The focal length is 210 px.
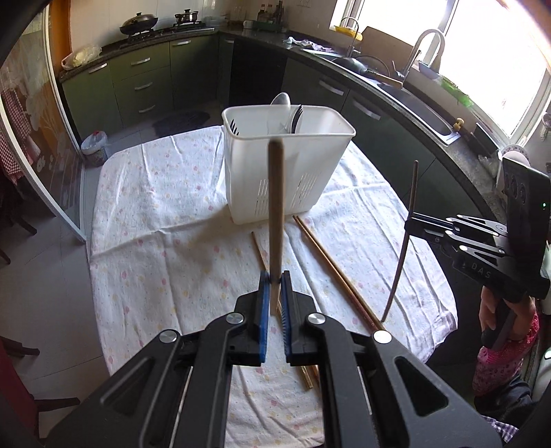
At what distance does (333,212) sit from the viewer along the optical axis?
0.348 metres

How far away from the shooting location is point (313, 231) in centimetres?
32.4

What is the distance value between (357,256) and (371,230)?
64 millimetres

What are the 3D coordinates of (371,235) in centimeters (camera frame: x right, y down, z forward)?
(16.9, 1.7, 34.0)

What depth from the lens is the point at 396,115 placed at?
540 mm

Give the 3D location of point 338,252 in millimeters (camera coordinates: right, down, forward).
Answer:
(98, 40, 313)

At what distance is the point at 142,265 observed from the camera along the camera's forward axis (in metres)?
0.250

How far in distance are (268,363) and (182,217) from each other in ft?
0.768

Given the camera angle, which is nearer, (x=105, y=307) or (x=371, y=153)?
(x=105, y=307)

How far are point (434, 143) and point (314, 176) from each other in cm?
52.2

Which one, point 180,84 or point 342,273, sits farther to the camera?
point 180,84

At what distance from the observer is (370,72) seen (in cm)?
70.5

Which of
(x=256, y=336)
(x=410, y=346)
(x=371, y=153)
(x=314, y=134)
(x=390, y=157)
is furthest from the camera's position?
(x=371, y=153)

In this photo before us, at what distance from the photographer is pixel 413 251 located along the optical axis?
1.118 ft

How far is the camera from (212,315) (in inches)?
9.29

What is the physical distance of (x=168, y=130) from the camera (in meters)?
1.466

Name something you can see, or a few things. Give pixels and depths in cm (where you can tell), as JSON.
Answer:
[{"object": "light wooden chopstick", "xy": [276, 207]}, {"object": "white utensil caddy", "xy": [289, 172]}, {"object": "clear spoon", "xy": [281, 103]}, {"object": "flowered tablecloth", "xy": [165, 234], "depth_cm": 27.7}, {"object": "sink", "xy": [413, 103], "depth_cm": 75.4}]

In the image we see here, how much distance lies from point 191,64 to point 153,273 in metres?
1.721
